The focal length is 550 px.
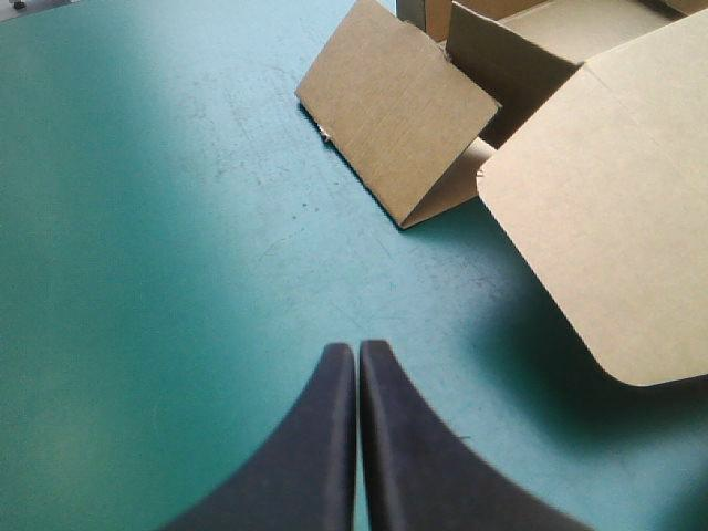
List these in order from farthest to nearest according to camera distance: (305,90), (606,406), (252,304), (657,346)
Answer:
(305,90), (252,304), (606,406), (657,346)

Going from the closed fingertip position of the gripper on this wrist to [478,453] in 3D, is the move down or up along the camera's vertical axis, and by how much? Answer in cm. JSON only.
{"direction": "down", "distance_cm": 7.3}

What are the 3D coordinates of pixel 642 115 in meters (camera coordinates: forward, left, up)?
(0.231, -0.122, 0.052)

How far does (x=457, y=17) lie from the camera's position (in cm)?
32.5

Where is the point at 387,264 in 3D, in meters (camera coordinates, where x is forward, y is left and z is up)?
(0.348, -0.024, -0.017)

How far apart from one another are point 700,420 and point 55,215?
16.64 inches

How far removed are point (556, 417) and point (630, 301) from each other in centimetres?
8.7

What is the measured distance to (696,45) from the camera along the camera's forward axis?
9.02 inches

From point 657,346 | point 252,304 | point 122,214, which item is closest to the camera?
point 657,346

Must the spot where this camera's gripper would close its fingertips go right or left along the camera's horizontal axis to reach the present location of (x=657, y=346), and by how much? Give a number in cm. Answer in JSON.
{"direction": "right", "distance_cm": 11.6}

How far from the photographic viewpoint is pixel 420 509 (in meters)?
0.061

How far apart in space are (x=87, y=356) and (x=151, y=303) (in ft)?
0.150

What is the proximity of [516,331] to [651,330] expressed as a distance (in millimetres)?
100

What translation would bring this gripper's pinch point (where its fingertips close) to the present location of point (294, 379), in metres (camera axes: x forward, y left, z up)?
(0.182, 0.032, -0.047)

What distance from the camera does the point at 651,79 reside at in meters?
0.233

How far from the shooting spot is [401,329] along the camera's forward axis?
0.317m

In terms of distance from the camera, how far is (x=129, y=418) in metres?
0.296

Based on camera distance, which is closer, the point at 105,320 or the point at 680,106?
the point at 680,106

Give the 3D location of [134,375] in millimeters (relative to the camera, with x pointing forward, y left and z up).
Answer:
(313, 122, -78)

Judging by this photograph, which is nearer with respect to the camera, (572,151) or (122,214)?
(572,151)

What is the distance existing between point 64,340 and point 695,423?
34.7 cm

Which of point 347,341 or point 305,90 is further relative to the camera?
point 305,90

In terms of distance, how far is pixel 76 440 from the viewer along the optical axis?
0.291 metres

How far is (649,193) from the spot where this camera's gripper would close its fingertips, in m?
0.166

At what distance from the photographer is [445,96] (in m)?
0.358

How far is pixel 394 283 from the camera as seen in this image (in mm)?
338

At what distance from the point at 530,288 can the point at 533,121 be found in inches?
4.37
